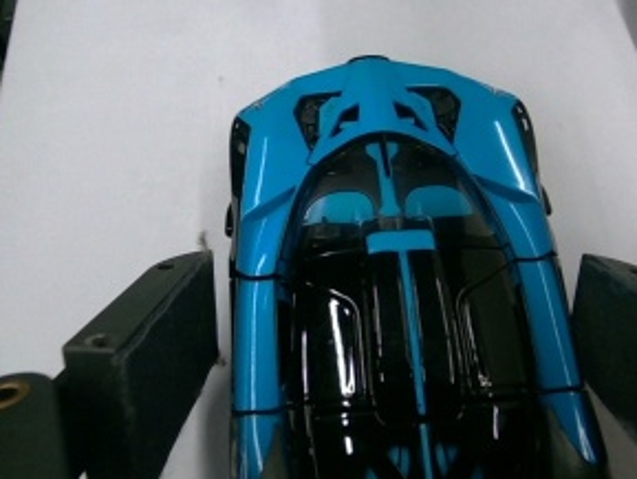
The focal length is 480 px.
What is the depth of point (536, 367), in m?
0.073
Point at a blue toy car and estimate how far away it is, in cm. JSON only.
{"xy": [413, 402], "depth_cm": 6.7}
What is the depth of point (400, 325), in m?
0.071
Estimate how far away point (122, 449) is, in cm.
6.2
